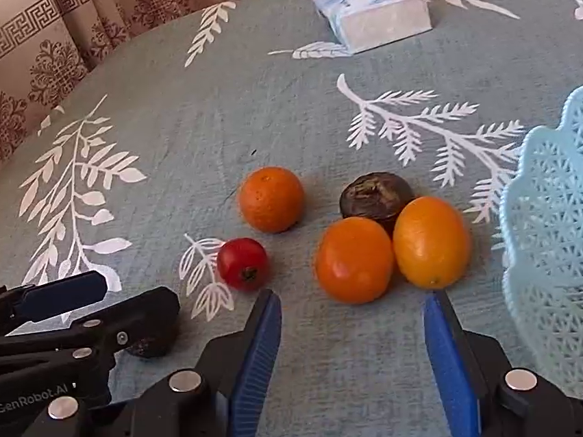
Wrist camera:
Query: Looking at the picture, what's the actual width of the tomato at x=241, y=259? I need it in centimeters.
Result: Probably around 2.8 centimeters.
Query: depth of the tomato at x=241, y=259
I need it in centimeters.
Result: The tomato at x=241, y=259 sits about 21.2 centimeters away.
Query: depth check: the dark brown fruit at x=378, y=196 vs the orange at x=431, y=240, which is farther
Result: I think the dark brown fruit.
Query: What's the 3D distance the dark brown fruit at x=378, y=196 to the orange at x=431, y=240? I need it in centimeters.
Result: Straight line: 4.7 centimeters.
